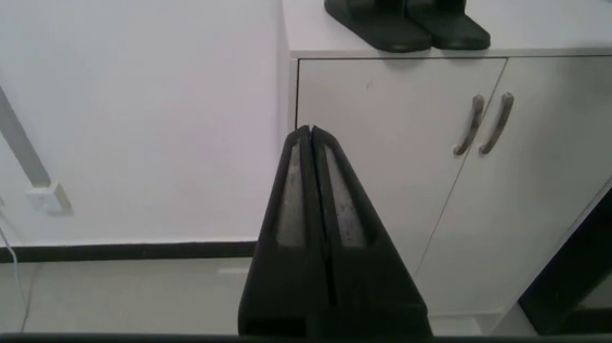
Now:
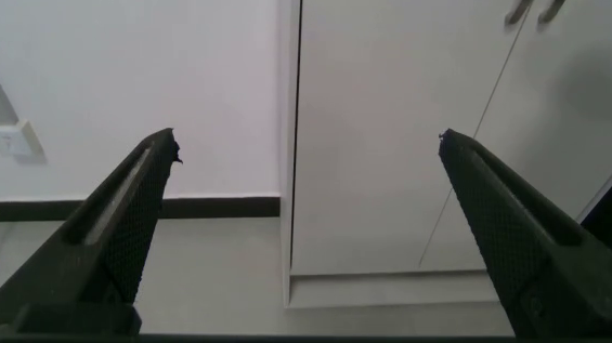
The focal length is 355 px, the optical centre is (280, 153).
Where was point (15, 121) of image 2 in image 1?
[48, 183]
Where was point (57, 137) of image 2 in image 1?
[84, 195]
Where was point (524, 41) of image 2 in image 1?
[470, 163]
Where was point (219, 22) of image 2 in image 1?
[226, 108]
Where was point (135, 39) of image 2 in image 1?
[155, 121]
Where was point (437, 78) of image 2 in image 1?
[402, 188]
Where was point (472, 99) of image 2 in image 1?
[432, 200]
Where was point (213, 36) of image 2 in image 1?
[221, 118]
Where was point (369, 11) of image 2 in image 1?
[348, 151]
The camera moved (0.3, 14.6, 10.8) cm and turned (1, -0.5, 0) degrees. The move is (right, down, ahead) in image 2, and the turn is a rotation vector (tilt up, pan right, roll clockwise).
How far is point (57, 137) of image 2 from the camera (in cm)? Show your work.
In image 1: (84, 195)
Lens distortion: small
Corrected for the turn = (84, 195) rotated by (-1, 0.5, 0) degrees = (88, 201)
Disparity in y = 201 − 137 = 64 px
Pixels from centre = 201 − 153 = 48 px
Depth = (focal length × move down − pixels from centre × move ahead) / disparity = (355 × 14.6 − 48 × 10.8) / 64 = (5183 − 518.4) / 64 = 4664.6 / 64 = 72.9 cm
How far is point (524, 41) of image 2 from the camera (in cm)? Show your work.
In image 1: (470, 163)
Lens distortion: small
Corrected for the turn = (470, 163) rotated by (-1, 0.5, 0) degrees = (474, 169)
Disparity in y = 169 − 41 = 128 px
Pixels from centre = 169 − 153 = 16 px
Depth = (focal length × move down − pixels from centre × move ahead) / disparity = (355 × 14.6 − 16 × 10.8) / 128 = (5183 − 172.8) / 128 = 5010.2 / 128 = 39.1 cm
